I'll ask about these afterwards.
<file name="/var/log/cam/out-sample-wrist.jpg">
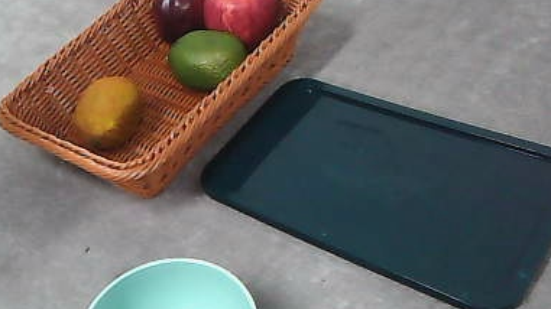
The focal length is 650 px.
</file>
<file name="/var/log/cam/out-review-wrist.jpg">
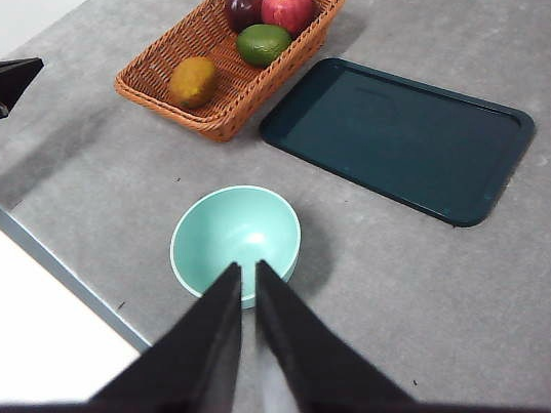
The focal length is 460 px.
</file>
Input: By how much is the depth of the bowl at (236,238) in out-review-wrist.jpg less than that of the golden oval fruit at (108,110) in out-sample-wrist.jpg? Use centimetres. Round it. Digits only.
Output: 11
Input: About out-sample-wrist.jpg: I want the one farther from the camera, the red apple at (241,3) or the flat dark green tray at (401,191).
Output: red apple
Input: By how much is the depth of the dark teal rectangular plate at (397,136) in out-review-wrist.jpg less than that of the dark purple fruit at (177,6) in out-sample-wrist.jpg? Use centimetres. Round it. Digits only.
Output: 12
